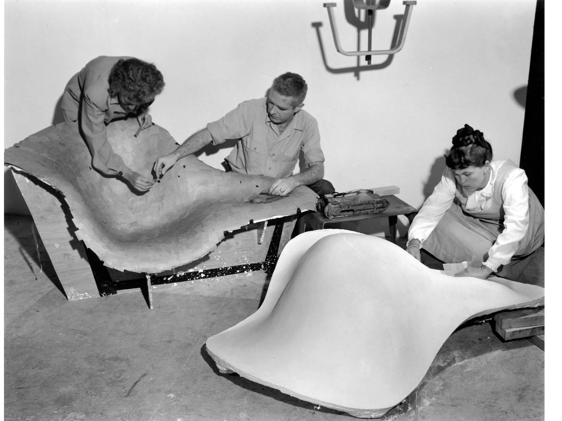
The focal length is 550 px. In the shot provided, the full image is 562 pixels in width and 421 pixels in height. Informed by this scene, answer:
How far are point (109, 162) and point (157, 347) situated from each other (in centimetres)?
119

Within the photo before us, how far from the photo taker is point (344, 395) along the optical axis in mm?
2148

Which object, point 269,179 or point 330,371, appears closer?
point 330,371

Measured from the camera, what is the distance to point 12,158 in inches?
112

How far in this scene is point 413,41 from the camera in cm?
380

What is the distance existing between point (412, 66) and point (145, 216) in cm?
209

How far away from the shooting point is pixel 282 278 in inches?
107

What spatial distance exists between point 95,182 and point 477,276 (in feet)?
7.48

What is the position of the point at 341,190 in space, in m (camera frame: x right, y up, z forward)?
(0.45, 0.15, 4.17)

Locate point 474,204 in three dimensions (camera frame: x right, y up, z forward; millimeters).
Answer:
(1089, 33, 3130)

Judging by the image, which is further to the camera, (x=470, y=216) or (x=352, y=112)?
(x=352, y=112)

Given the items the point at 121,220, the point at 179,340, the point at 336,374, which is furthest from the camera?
the point at 121,220

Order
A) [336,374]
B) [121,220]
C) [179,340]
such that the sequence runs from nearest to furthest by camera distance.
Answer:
[336,374], [179,340], [121,220]

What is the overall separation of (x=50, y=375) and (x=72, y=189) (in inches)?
36.8

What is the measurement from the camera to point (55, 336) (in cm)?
296

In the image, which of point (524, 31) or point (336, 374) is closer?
point (336, 374)

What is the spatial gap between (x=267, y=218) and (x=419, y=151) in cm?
150

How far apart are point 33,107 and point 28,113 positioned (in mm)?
71

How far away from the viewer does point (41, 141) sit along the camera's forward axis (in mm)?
3218

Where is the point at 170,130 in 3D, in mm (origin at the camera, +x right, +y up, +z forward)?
(-801, 581, 4014)

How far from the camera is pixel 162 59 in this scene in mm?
3811

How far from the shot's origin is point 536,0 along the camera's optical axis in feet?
12.3

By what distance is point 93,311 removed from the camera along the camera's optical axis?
3.22 metres
